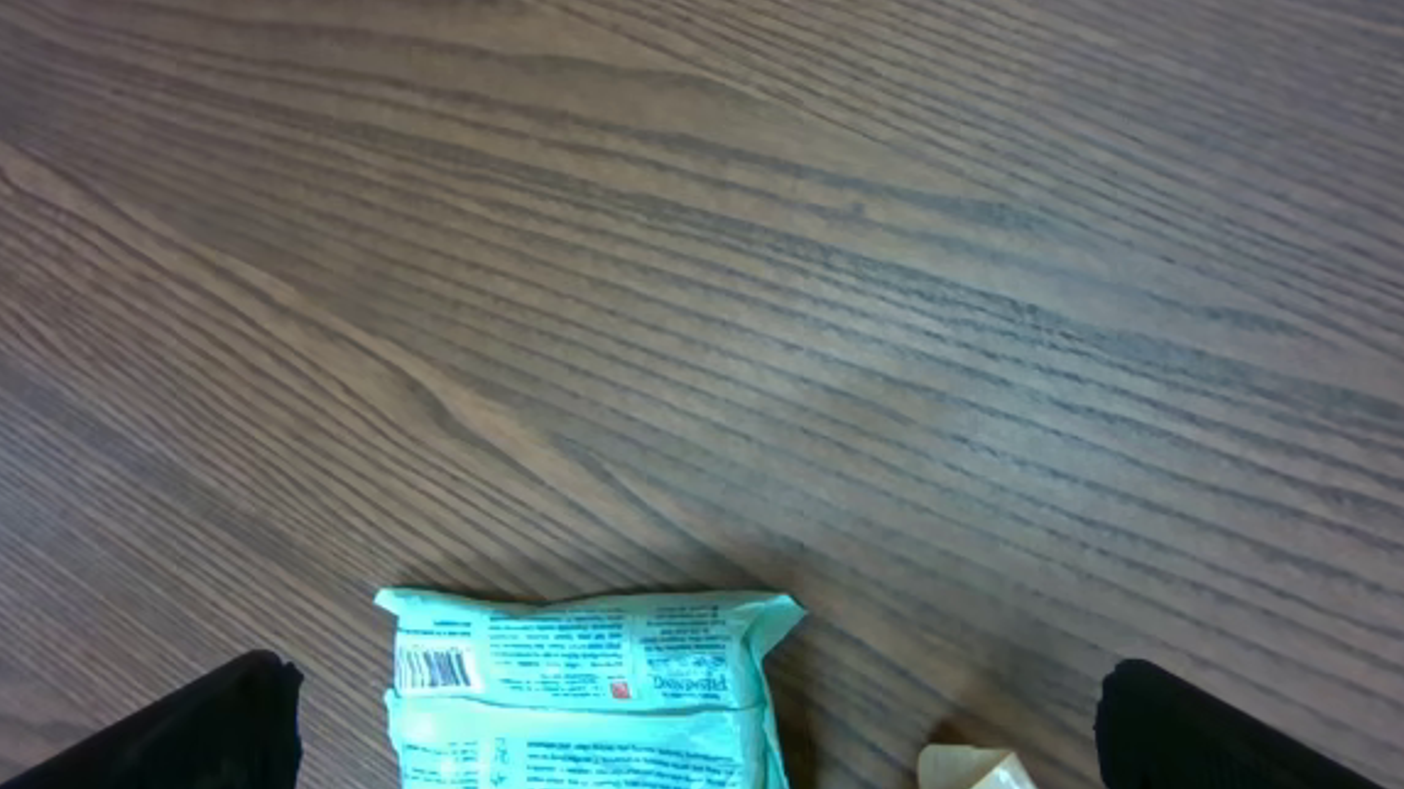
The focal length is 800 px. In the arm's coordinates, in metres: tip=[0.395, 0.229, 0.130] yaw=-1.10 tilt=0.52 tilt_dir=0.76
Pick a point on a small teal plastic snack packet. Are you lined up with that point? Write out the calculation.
Small teal plastic snack packet: at (584, 719)
Where the gripper would land: (795, 558)
Gap right in the picture ≈ -0.055 m
Gap up in the picture ≈ -0.042 m
Picture right, in the arm's axes = (cos(yaw), sin(yaw)) = (cos(-1.10), sin(-1.10)) = (0.454, -0.891)
Picture up, in the arm's axes = (-sin(yaw), cos(yaw)) = (0.891, 0.454)
Move = gap right × picture right + gap up × picture up = -0.055 × (0.454, -0.891) + (-0.042) × (0.891, 0.454) = (-0.062, 0.030) m
New position = tip + move = (0.395, 0.229) + (-0.062, 0.030) = (0.333, 0.259) m
Length of the move = √((-0.062)² + 0.030²) = 0.069 m
Lined up (within 0.02 m)? 0.069 ≥ 0.02, so no
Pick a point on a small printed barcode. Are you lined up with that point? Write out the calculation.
Small printed barcode: at (432, 670)
Where the gripper would land: (795, 558)
Gap right in the picture ≈ -0.103 m
Gap up in the picture ≈ -0.033 m
Picture right, in the arm's axes = (cos(yaw), sin(yaw)) = (cos(-1.10), sin(-1.10)) = (0.454, -0.891)
Picture up, in the arm's axes = (-sin(yaw), cos(yaw)) = (0.891, 0.454)
Move = gap right × picture right + gap up × picture up = -0.103 × (0.454, -0.891) + (-0.033) × (0.891, 0.454) = (-0.076, 0.077) m
New position = tip + move = (0.395, 0.229) + (-0.076, 0.077) = (0.319, 0.306) m
Length of the move = √((-0.076)² + 0.077²) = 0.108 m
Lined up (within 0.02 m)? 0.108 ≥ 0.02, so no
